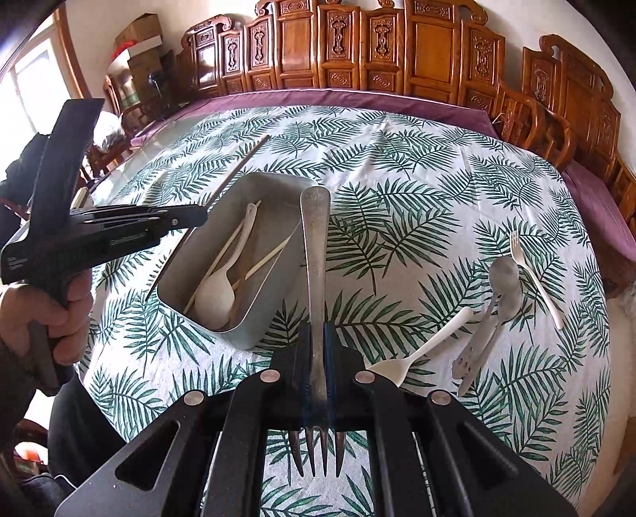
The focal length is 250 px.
The point at (452, 96) is at a depth of 79.7 cm.
From the camera's viewpoint, the farther of the point at (356, 467) and the point at (149, 187) is the point at (149, 187).
From the point at (452, 96) to the point at (355, 168) it is 95.4 cm.
In the comparison between the point at (332, 245) and the point at (355, 168), the closer to the camera is the point at (332, 245).
The estimated distance from the point at (332, 245) to the point at (309, 361) is 21.4 cm.
The distance between the lens and the point at (277, 381) is 7.6 cm.
The estimated distance from the point at (149, 187) to the point at (277, 381) is 57.6 cm.
